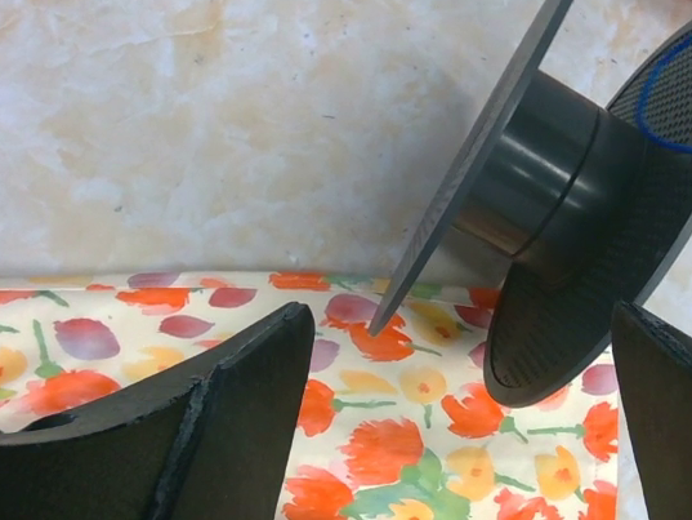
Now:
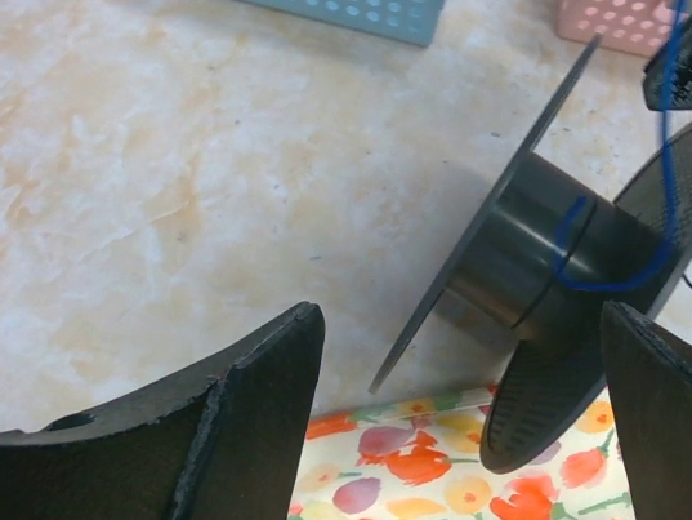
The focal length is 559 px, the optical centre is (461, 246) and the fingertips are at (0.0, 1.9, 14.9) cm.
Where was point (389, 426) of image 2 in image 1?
[362, 296]
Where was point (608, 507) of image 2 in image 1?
[558, 434]
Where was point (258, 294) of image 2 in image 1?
[262, 137]
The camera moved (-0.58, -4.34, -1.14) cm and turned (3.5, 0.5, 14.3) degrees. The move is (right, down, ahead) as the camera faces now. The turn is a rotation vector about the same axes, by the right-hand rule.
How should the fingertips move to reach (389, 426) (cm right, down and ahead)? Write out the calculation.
Match in image 1: (362, 296)
Lens distortion: small
With the camera's turn undone = (362, 296) rotated by (-3.5, -0.5, -14.3) degrees = (376, 354)
Parallax in y = 354 − 426 = -72 px
Pixels from centre = 354 − 246 = 108 px
Depth = (focal length × move down − pixels from centre × move ahead) ÷ parallax = (559 × (-4.34) − 108 × (-1.14)) ÷ (-72) = (-2426.06 − (-123.12)) ÷ (-72) = -2302.94 ÷ (-72) = 32.0 cm
Right of the camera = (x − centre x) × depth ÷ focal length = (389 − 461) × 32.0 ÷ 559 = -4.1 cm
Down from the camera = (y − centre y) × depth ÷ focal length = (426 − 246) × 32.0 ÷ 559 = 10.3 cm
Offset = (right, down, depth) − fingertips = (-4.1, 10.3, 32.0) − (0.0, 1.9, 14.9) = (-4.1, 8.4, 17.1) cm
Between the fingers? no
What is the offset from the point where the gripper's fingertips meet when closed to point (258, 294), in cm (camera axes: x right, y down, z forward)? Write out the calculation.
Match in image 1: (262, 137)
Lens distortion: small
With the camera's turn undone = (262, 137) rotated by (-3.5, -0.5, -14.3) degrees = (242, 224)
Parallax in y = 224 − 294 = -70 px
Pixels from centre = 224 − 246 = -22 px
Depth = (focal length × move down − pixels from centre × move ahead) ÷ parallax = (559 × (-4.34) − (-22) × (-1.14)) ÷ (-70) = (-2426.06 − 25.08) ÷ (-70) = -2451.14 ÷ (-70) = 35.0 cm
Right of the camera = (x − centre x) × depth ÷ focal length = (258 − 461) × 35.0 ÷ 559 = -12.7 cm
Down from the camera = (y − centre y) × depth ÷ focal length = (294 − 246) × 35.0 ÷ 559 = 3.0 cm
Offset = (right, down, depth) − fingertips = (-12.7, 3.0, 35.0) − (0.0, 1.9, 14.9) = (-12.7, 1.1, 20.1) cm
Between the fingers? no
